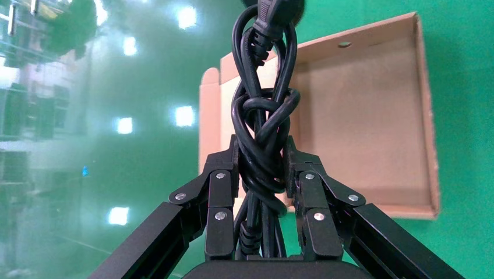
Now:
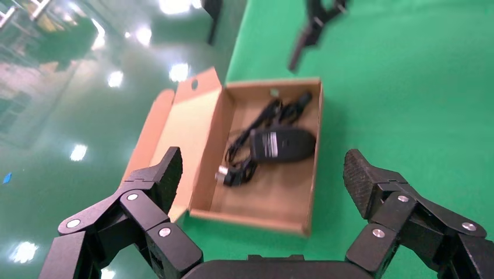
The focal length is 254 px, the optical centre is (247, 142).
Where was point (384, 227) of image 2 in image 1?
on the gripper
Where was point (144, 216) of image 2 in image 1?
on the gripper
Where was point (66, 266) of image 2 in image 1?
on the gripper
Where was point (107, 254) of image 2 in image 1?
on the gripper
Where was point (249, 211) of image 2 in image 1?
hidden
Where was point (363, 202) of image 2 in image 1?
on the gripper
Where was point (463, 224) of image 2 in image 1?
on the gripper
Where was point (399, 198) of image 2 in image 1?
on the gripper
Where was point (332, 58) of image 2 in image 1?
out of view
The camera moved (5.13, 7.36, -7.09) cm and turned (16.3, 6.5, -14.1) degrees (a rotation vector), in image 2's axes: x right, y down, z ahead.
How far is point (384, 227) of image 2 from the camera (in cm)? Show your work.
Same point in image 1: it moves with the camera, so can't triangulate
Depth by eye ~ 8.6 cm
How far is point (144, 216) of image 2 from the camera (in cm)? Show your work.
Same point in image 1: it moves with the camera, so can't triangulate
Depth by eye ~ 9.4 cm
